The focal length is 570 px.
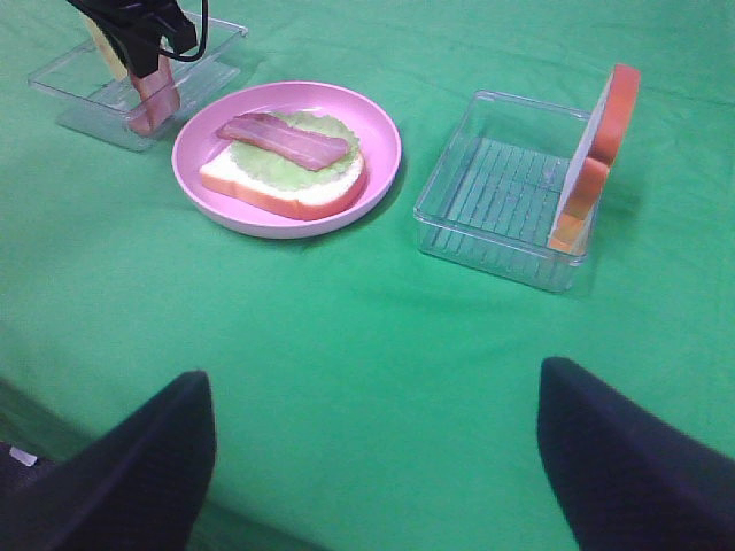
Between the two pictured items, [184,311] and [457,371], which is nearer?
[457,371]

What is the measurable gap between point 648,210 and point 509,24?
0.34 m

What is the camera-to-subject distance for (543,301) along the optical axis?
1.455ft

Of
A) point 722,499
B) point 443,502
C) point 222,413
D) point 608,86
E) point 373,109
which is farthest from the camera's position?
point 373,109

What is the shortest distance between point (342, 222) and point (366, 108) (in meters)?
0.15

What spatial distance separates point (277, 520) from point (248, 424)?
0.06 meters

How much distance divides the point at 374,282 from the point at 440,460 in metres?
0.15

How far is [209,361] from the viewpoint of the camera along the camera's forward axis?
0.41 m

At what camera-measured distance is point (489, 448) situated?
367 millimetres

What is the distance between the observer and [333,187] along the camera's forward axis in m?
0.49

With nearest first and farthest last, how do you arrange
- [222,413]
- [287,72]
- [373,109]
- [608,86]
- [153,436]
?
[153,436]
[222,413]
[608,86]
[373,109]
[287,72]

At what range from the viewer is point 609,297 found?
0.45 meters

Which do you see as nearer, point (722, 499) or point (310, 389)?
point (722, 499)

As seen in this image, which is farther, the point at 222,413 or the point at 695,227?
the point at 695,227

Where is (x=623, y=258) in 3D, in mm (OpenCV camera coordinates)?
(209, 3, 473)

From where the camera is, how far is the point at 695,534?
68 millimetres

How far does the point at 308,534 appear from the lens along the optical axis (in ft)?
1.10

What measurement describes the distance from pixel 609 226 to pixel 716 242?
86 mm

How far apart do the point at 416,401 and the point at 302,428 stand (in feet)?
0.26

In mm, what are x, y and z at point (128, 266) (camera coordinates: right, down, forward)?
(-192, 10, 465)

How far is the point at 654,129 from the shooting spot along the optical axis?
590 millimetres

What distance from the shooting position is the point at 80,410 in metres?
0.39

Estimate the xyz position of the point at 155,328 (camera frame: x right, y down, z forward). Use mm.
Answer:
(-156, 55, 427)
